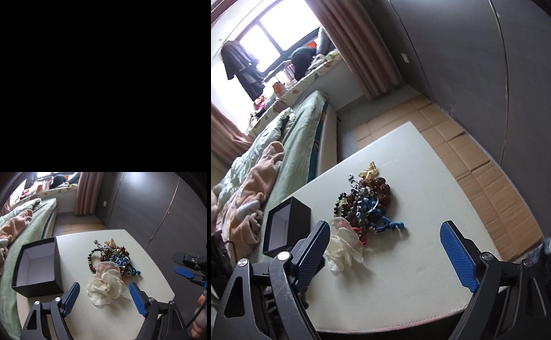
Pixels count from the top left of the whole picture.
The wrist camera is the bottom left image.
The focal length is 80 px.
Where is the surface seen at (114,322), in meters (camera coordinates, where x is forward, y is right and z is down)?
(0.123, 0.020, 0.121)

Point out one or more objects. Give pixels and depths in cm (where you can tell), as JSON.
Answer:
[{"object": "white table", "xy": [100, 323], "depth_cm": 11.9}, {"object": "cream fabric flower", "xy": [107, 286]}, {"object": "open black box", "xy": [37, 262], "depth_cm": 16.2}]

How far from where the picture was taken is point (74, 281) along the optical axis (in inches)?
6.48

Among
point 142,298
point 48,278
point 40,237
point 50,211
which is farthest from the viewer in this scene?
point 50,211

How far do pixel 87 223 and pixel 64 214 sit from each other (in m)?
0.65

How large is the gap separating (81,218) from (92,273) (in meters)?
1.47

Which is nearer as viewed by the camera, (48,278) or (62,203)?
(48,278)

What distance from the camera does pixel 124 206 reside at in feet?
2.40

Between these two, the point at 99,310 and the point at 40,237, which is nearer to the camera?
the point at 99,310

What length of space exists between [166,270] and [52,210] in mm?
1353

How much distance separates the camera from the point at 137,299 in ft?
0.26

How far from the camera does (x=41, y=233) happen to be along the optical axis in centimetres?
38.3

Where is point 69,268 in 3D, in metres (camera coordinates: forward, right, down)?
(0.183, -0.083, 0.015)

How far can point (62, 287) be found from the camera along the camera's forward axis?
0.474 feet

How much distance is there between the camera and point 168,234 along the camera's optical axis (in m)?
0.41

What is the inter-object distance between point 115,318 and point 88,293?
0.08 metres

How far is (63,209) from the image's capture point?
122.4cm

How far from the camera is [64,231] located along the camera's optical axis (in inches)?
39.17
